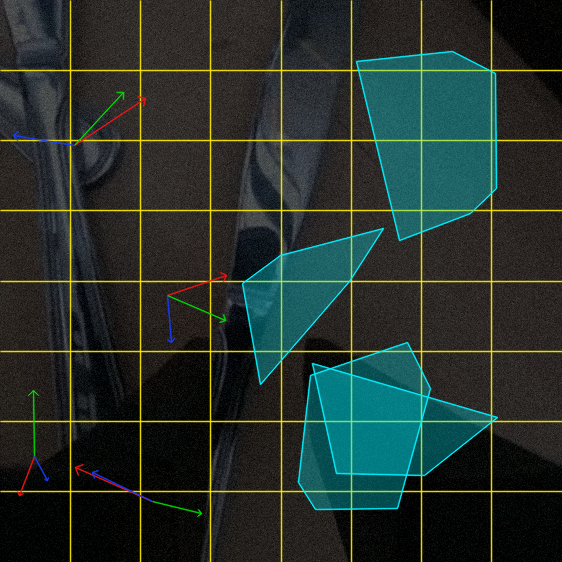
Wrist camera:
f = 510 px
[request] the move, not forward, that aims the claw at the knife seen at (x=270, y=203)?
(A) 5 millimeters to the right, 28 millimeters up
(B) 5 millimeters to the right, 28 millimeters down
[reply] A
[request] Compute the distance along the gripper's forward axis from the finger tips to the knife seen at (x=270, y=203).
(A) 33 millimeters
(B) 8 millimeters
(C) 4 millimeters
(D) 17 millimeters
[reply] A
